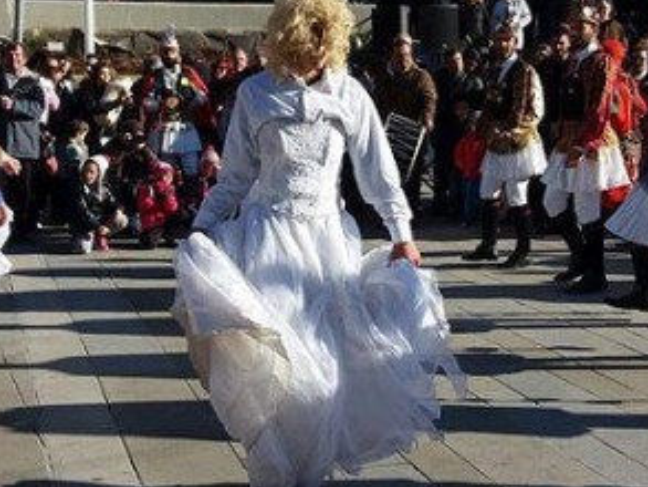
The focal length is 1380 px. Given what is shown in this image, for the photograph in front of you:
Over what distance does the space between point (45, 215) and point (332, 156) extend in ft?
34.1

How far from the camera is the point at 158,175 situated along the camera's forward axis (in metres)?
13.8

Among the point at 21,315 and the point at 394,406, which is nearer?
the point at 394,406

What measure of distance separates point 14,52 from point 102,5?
23.9ft

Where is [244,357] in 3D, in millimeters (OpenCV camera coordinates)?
(-291, 415, 5047)

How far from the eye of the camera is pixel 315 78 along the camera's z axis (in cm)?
545

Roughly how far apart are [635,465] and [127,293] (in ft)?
18.7

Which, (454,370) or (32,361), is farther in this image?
(32,361)

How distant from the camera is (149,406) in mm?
7082

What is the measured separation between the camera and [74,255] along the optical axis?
43.3ft

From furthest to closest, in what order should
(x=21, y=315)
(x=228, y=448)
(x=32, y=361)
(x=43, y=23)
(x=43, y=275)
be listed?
(x=43, y=23), (x=43, y=275), (x=21, y=315), (x=32, y=361), (x=228, y=448)

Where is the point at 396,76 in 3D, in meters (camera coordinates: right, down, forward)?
(0.76, -1.74, 14.37)

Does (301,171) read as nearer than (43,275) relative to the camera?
Yes

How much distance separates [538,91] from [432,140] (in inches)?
147

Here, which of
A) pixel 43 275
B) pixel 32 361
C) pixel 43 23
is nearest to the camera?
pixel 32 361

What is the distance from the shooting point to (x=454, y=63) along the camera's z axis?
15035 mm

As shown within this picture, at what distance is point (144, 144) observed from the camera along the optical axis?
14185 millimetres

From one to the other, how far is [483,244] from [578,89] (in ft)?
7.02

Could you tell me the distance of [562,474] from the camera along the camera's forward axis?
19.0 ft

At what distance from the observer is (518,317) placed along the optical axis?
30.6ft

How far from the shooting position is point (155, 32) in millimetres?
21358

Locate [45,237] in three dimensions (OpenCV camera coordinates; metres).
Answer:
(-2.94, -0.06, 14.52)

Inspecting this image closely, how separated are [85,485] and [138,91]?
9.54m
